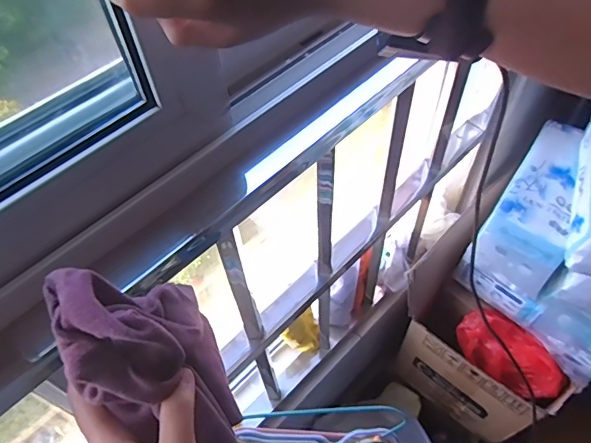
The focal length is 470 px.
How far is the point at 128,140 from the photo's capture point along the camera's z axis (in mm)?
345

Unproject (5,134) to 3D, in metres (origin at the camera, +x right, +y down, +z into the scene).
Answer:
(-0.193, -0.058, 0.317)

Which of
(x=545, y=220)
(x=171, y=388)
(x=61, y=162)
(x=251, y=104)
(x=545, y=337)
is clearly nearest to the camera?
(x=171, y=388)

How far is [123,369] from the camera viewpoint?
23.8 centimetres

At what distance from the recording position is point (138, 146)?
35.3 cm

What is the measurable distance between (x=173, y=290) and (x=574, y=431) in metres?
1.225

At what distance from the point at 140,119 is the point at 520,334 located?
797 millimetres

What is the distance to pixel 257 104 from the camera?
38.7 centimetres

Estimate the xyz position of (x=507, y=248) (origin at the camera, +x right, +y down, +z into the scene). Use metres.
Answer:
(0.335, 0.042, 0.744)

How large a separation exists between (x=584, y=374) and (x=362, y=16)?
79.5 cm

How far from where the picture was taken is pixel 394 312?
42.28 inches

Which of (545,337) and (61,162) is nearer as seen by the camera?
(61,162)

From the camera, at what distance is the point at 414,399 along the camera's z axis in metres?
1.154

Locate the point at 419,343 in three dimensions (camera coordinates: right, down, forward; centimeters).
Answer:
(24.8, 24.3, 93.1)

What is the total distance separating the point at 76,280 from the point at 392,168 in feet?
1.541

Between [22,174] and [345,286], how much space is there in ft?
1.965

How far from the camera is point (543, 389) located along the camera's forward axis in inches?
33.44

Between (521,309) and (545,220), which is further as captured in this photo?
(521,309)

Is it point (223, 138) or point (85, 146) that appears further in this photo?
point (223, 138)

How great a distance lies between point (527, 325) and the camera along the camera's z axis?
0.848 m

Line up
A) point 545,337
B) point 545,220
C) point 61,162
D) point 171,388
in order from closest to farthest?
1. point 171,388
2. point 61,162
3. point 545,220
4. point 545,337

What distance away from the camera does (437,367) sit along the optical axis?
3.077ft

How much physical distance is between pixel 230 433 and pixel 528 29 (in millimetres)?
278
